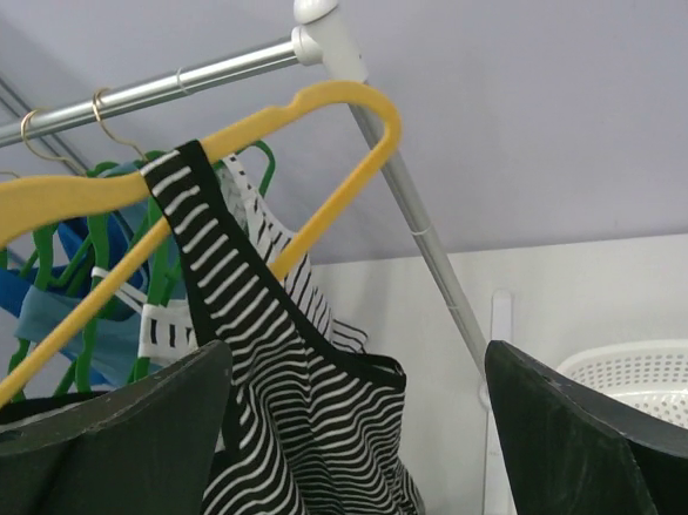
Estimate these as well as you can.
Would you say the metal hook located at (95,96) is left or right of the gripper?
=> left
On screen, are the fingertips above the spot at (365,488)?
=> yes
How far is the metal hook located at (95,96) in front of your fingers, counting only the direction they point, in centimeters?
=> 27.8 centimeters
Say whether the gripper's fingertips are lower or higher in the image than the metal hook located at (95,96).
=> lower
